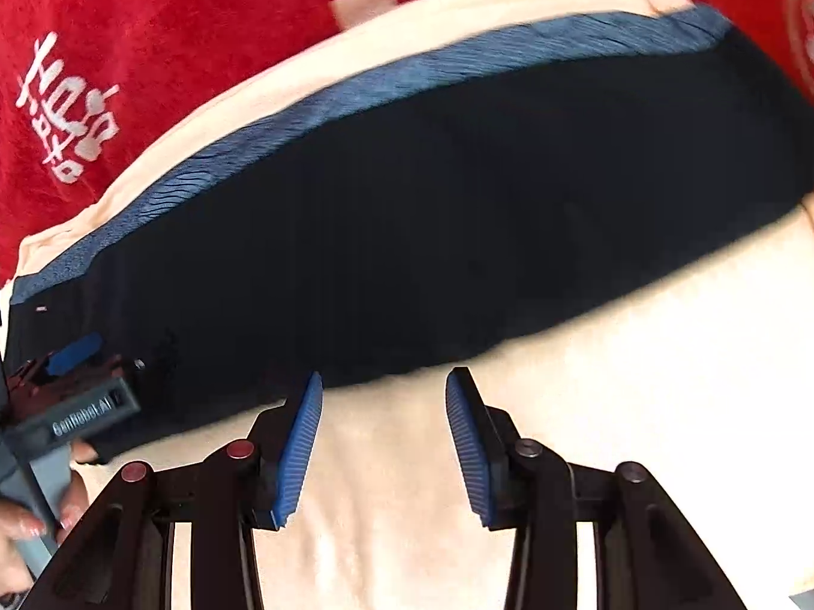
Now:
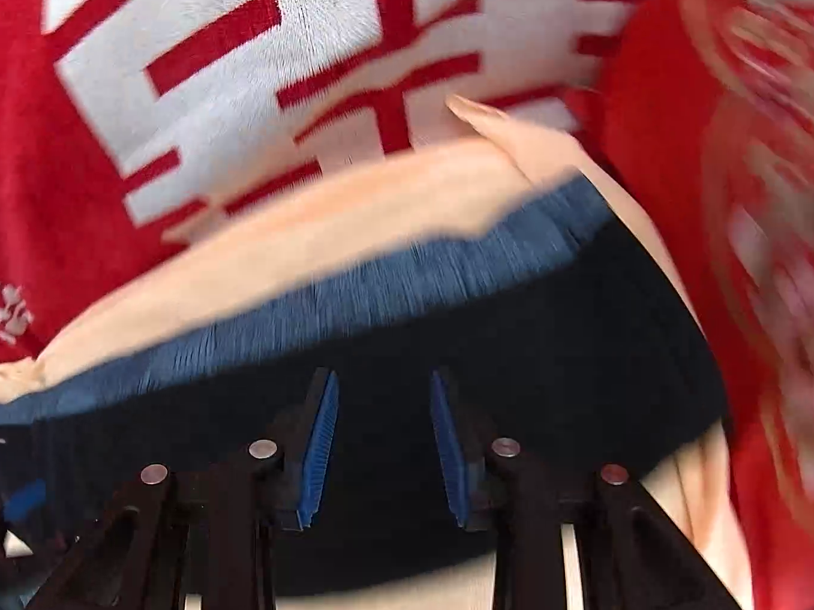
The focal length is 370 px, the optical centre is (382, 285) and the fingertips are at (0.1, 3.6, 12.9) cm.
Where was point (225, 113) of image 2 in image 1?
out of view
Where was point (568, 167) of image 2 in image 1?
[686, 7]
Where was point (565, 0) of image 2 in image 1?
out of view
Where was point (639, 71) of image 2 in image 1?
out of view
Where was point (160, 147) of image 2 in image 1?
out of view
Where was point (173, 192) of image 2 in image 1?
out of view
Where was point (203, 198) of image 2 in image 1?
out of view
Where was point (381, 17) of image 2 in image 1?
out of view
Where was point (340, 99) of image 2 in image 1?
out of view
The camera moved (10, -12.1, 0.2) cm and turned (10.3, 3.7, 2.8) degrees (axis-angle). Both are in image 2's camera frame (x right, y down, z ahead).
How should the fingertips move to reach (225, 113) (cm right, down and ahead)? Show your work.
In image 1: out of view, so can't triangulate
Depth ≈ 16.6 cm
Right of the camera ≈ -8.2 cm
Down from the camera ≈ -9.0 cm
From the fingertips = (right, down, depth) − fingertips = (-8.2, -9.0, 16.6) − (0.1, 3.6, 12.9) = (-8.3, -12.6, 3.7) cm
Between the fingers? no
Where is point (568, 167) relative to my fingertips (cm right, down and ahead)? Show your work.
In image 1: (686, 7)
Lens distortion: too large to triangulate
Depth ≈ 19.5 cm
Right of the camera ≈ 11.2 cm
Down from the camera ≈ -7.2 cm
From the fingertips = (right, down, depth) − fingertips = (11.2, -7.2, 19.5) − (0.1, 3.6, 12.9) = (11.1, -10.8, 6.6) cm
Between the fingers? no
